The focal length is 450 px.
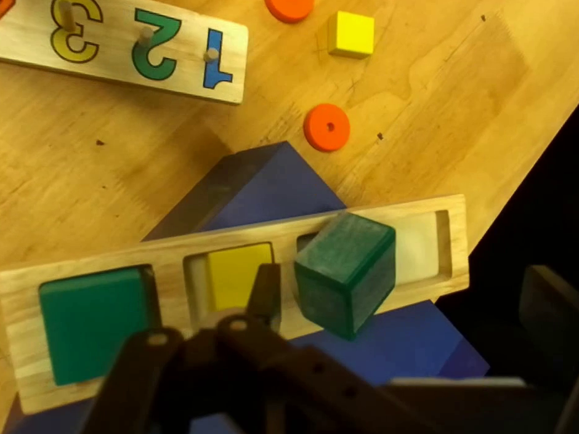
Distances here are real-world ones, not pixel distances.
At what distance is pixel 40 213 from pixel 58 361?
0.15 metres

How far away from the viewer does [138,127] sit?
0.996 ft

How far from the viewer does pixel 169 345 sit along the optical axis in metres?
0.11

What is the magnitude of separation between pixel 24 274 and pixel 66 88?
16.3cm

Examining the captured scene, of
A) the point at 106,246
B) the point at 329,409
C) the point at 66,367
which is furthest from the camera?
the point at 106,246

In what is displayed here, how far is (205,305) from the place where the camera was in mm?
194

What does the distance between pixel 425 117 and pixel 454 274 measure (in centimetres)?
19.4

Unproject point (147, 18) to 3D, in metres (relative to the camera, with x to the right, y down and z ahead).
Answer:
(-0.088, -0.125, 0.291)

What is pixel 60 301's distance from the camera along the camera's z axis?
159 mm

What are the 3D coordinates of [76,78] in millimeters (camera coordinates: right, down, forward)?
(-131, -85, 288)

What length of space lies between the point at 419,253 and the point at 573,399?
0.16 m

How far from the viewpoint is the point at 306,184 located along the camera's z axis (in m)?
0.22

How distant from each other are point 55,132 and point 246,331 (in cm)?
23.2

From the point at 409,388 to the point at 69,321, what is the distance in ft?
0.39

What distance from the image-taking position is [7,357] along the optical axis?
0.28 m

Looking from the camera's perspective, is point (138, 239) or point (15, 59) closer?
point (15, 59)

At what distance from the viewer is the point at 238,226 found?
203 mm

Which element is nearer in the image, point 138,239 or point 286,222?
point 286,222

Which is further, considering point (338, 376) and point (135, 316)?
point (135, 316)

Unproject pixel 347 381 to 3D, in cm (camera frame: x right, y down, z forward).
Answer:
(1.1, 3.2, 8.6)

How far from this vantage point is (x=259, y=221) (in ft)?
0.69

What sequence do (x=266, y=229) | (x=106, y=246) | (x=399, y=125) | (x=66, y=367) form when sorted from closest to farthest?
(x=66, y=367) < (x=266, y=229) < (x=106, y=246) < (x=399, y=125)

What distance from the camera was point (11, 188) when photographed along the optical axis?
0.28 meters
